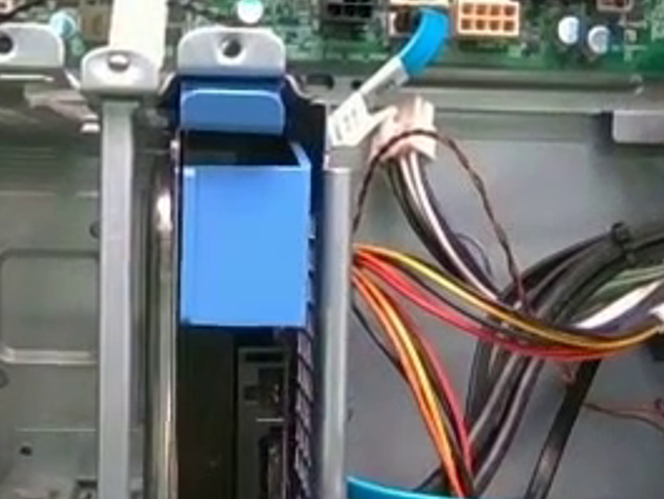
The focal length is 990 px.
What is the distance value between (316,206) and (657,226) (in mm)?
134

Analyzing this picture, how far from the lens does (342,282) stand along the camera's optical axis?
0.173 metres

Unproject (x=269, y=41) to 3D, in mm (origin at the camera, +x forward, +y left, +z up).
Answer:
(156, 10, 33)

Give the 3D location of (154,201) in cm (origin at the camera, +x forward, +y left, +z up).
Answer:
(16.8, 3.1, 0.8)

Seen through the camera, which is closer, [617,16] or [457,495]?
[457,495]

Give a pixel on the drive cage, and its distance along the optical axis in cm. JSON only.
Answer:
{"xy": [46, 372], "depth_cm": 30.9}

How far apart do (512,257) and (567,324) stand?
0.174 ft

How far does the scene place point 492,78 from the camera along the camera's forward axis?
31.7cm

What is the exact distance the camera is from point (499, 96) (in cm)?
32.0

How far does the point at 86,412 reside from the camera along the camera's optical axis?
1.020 feet

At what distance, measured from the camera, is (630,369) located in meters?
0.340

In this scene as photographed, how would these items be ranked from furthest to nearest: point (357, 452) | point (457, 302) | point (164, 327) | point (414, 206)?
point (357, 452) → point (414, 206) → point (457, 302) → point (164, 327)

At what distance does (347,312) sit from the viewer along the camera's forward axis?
174mm

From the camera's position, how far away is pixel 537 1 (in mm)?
307

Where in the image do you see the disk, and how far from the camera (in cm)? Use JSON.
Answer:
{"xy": [241, 372], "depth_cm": 16.7}

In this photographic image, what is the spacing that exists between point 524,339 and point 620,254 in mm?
44

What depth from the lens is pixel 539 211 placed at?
32.8 centimetres

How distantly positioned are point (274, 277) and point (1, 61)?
56mm

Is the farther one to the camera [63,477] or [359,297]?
[63,477]
